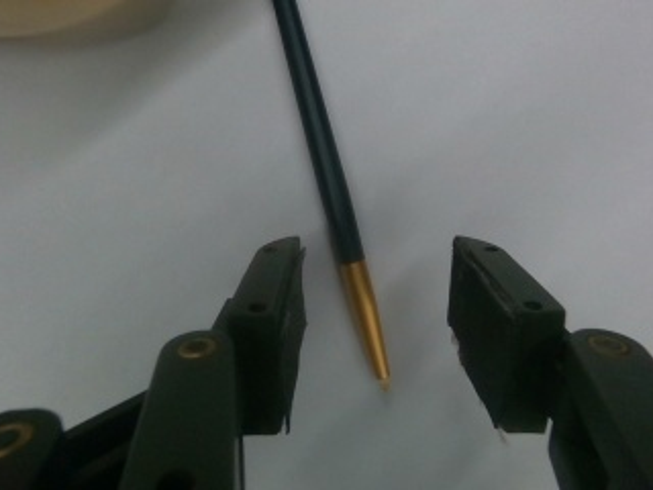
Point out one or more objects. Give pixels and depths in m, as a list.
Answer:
- thin pen (327, 154): 0.124 m

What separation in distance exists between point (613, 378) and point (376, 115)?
0.09m

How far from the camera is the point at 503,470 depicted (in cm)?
14.5

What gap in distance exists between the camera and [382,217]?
13.1 cm

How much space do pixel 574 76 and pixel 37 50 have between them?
0.15 metres

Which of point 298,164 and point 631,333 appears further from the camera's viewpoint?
point 631,333

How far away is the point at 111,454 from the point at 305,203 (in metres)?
0.08

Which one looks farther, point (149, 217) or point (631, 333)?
point (631, 333)

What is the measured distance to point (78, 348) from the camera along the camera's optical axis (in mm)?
121

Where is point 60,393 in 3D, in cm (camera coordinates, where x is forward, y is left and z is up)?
(12.1, 7.3, -4.0)

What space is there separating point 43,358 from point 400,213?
0.11m

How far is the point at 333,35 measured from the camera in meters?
0.12

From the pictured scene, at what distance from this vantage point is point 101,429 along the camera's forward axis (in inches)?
2.43

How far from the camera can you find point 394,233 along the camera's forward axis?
13.2 centimetres

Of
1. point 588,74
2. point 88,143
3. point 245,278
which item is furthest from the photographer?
point 588,74

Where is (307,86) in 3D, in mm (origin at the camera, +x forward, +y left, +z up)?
(123, 5, 44)

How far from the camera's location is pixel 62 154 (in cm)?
11.6

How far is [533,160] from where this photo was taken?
0.451 feet
